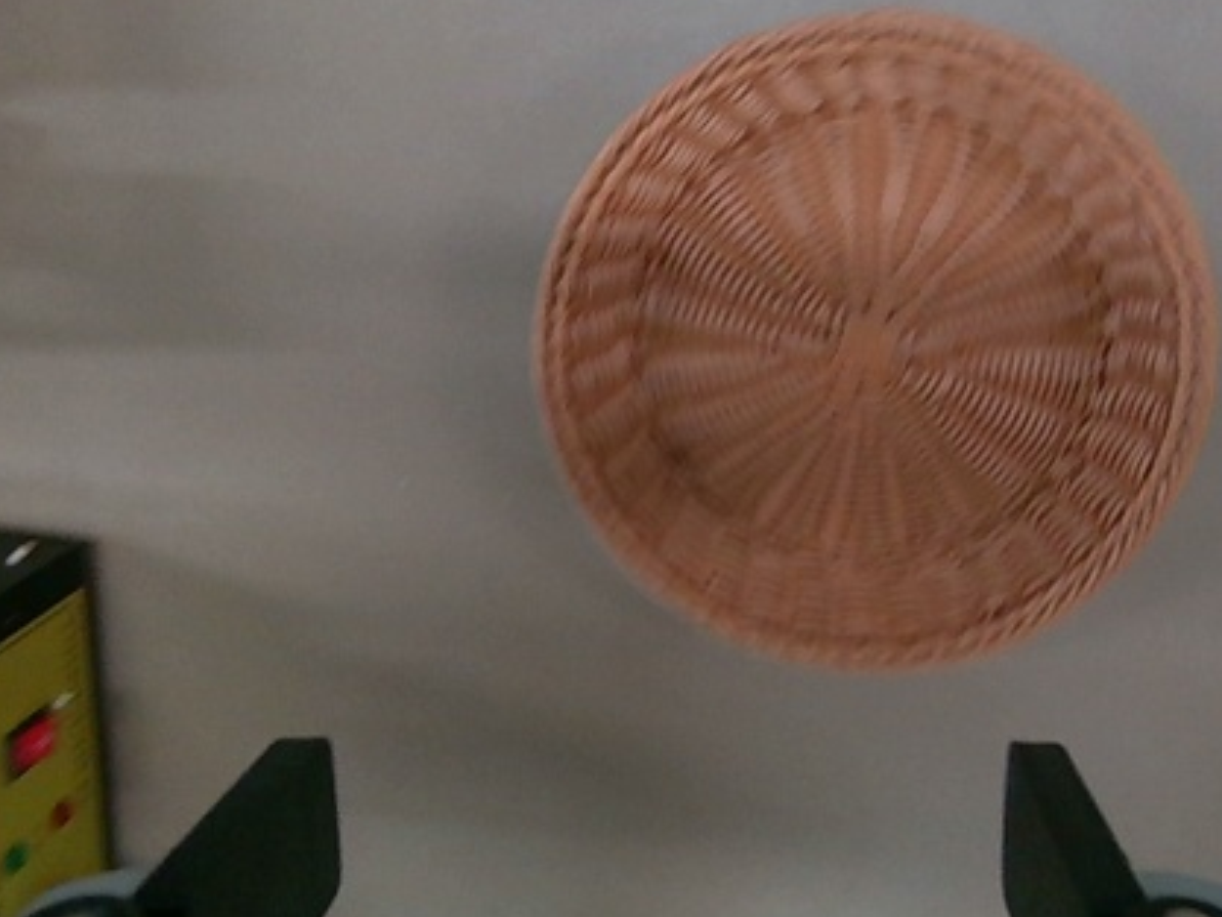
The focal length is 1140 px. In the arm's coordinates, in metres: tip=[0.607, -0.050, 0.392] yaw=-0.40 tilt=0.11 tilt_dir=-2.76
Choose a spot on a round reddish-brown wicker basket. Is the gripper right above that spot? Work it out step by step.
Round reddish-brown wicker basket: at (874, 338)
Where the gripper would land: (793, 313)
Offset right in the image ≈ 0.038 m
Offset up in the image ≈ -0.012 m
Image right, in the arm's axes = (cos(yaw), sin(yaw)) = (cos(-0.40), sin(-0.40)) = (0.921, -0.389)
Image up, in the arm's axes = (-sin(yaw), cos(yaw)) = (0.389, 0.921)
Move = offset right · image right + offset up · image up = 0.038 · (0.921, -0.389) + (-0.012) · (0.389, 0.921) = (0.030, -0.026) m
New position = tip + move = (0.607, -0.050) + (0.030, -0.026) = (0.637, -0.076) m
Distance to move = √(0.030² + (-0.026)²) = 0.040 m
Lined up (within 0.02 m)? 0.040 ≥ 0.02, so no
